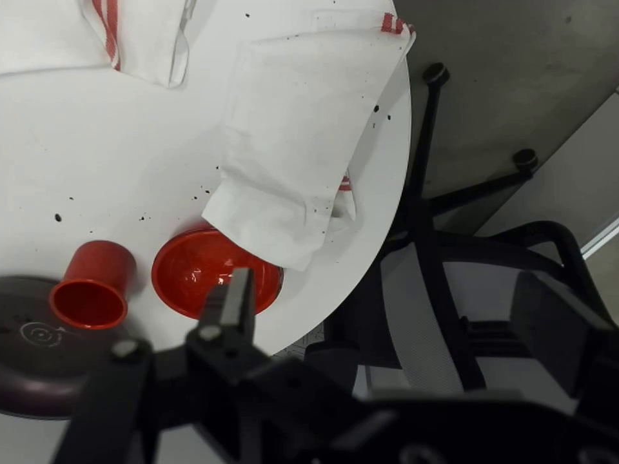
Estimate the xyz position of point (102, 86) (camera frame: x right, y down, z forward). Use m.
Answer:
(-0.209, -0.148, 0.472)

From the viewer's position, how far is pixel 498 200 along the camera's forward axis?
152.8cm

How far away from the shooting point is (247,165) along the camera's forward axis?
1.694 ft

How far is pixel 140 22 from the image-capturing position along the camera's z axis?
1.420 feet

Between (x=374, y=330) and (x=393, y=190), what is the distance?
397 millimetres

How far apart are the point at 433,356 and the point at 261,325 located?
11.03 inches

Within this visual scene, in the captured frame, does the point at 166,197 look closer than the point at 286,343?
Yes

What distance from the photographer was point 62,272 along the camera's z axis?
0.628 m

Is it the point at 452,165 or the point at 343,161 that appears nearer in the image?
the point at 343,161

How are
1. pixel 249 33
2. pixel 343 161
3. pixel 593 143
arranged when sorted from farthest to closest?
pixel 593 143, pixel 343 161, pixel 249 33

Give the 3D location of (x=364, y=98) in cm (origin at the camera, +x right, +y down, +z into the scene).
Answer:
(5.3, -12.9, 46.0)

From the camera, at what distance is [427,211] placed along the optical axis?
3.000 ft

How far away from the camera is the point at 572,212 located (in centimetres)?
127.5

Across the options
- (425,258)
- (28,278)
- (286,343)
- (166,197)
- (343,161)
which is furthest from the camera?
(425,258)

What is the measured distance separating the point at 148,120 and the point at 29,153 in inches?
5.64

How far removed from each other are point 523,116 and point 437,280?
76.7 centimetres

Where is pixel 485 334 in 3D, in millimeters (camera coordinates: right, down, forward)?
(304, 177, 831)

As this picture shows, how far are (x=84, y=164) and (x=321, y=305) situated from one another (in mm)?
374

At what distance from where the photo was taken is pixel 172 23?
42.9 centimetres

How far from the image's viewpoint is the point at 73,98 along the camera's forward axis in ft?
1.571

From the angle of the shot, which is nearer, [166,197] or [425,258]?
[166,197]

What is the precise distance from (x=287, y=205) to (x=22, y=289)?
38.3 cm

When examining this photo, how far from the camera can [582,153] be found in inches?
51.84
